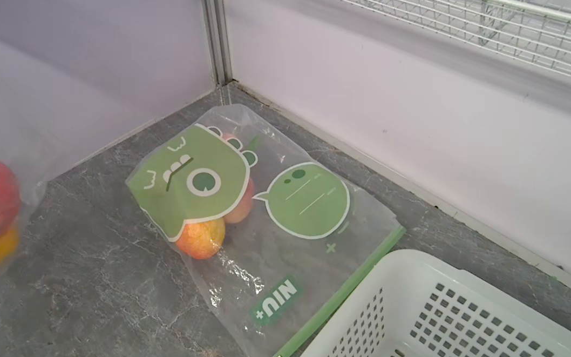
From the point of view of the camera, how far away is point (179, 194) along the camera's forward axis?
0.46 m

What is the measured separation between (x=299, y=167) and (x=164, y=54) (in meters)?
0.40

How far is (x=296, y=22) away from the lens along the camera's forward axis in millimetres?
631

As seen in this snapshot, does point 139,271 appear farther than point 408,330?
Yes

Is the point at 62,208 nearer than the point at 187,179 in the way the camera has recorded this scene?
No

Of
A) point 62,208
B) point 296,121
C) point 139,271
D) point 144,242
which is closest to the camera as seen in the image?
point 139,271

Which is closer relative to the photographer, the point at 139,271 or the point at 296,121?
the point at 139,271

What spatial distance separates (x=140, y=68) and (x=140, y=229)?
1.043ft

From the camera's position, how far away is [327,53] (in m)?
0.61

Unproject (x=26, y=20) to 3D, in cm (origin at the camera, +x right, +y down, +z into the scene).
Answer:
(-38.3, -21.4, 53.6)

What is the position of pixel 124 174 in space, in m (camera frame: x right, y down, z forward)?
(-0.275, -0.006, 0.605)

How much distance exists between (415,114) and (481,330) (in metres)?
0.30

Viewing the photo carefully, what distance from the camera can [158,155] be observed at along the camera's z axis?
499 millimetres

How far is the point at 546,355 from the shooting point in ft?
1.00

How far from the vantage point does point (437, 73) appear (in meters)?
0.49

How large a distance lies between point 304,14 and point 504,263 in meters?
0.45

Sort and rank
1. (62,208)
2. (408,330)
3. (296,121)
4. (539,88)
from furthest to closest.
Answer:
1. (296,121)
2. (62,208)
3. (539,88)
4. (408,330)

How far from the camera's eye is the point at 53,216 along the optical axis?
0.54 meters

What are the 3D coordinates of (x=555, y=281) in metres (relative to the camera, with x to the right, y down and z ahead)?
(0.332, 0.121, 0.461)

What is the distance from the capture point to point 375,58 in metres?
0.55

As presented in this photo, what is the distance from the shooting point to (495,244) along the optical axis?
501 mm

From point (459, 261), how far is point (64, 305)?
20.18 inches

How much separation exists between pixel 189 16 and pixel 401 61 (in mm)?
428
